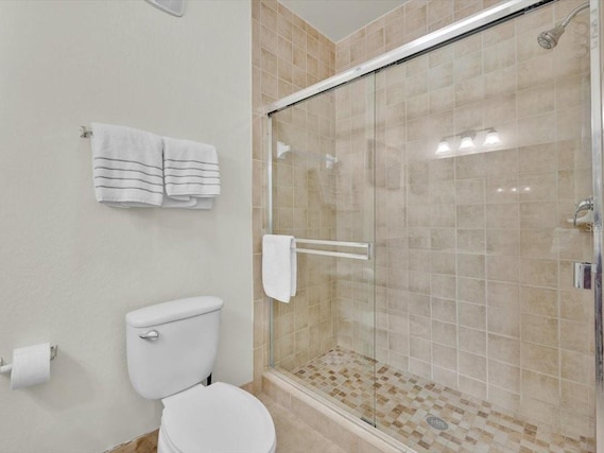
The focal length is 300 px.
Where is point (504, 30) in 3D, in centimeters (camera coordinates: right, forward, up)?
(80, 118, 78)

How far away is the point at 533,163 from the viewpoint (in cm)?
149

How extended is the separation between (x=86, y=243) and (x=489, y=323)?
6.63 ft

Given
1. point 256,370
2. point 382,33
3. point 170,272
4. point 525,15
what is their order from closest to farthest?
point 525,15 → point 170,272 → point 256,370 → point 382,33

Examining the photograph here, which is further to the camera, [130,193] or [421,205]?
[421,205]

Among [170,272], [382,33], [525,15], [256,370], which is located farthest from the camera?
[382,33]

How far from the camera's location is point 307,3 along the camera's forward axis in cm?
192

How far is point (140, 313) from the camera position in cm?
120

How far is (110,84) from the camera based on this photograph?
1226 mm

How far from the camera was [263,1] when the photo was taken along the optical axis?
1.83m

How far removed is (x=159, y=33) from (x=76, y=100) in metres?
0.51

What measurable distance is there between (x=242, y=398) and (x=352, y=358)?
0.77m

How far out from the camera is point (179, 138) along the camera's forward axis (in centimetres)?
143

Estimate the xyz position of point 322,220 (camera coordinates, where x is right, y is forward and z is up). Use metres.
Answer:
(0.11, 1.69, 0.04)

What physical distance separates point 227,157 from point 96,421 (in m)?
1.32

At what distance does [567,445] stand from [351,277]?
4.03ft

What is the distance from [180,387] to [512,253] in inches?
68.7

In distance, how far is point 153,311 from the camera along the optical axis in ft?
4.02

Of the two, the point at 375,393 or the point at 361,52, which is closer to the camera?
the point at 375,393

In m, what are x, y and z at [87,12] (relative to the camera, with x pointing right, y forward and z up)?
(-0.86, 1.17, 0.86)

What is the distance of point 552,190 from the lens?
1.43 meters

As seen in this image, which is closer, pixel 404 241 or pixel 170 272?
pixel 170 272

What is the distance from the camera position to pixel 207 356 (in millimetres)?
1310
